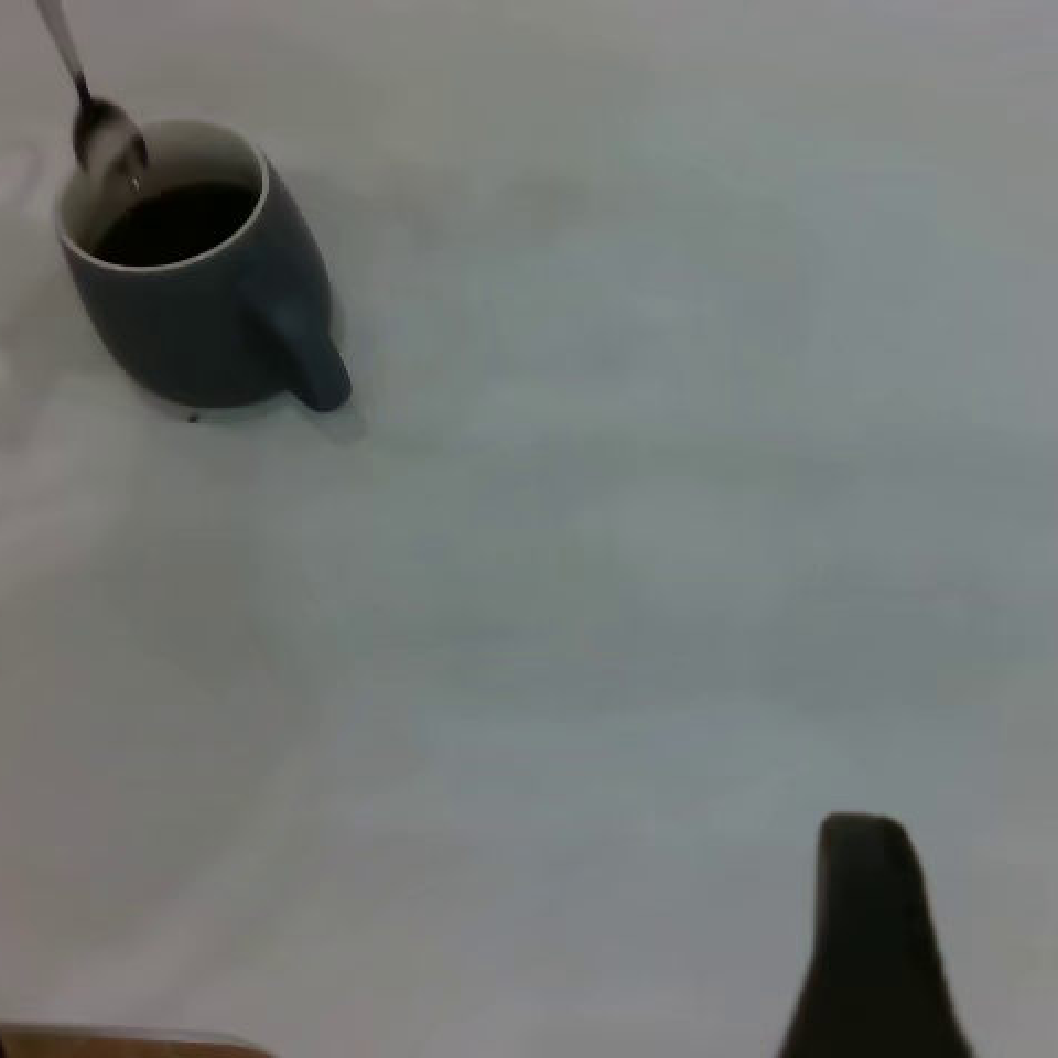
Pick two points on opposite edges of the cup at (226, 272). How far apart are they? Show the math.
Real size ≈ 9.0 cm
Edges: (101, 336), (308, 232)
Apparent size = √((308 - 101)² + (336 - 232)²) = 232 px
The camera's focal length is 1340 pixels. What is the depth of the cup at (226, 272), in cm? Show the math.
Distance from the camera = focal length × real size / apparent size = 1340 × 9.0 / 232 = 52.0 cm
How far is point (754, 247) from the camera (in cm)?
60.5
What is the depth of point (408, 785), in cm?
48.0
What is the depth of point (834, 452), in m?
0.551
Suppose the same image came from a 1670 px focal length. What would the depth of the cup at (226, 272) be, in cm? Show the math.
Distance from the camera = focal length × real size / apparent size = 1670 × 9.0 / 232 = 64.8 cm
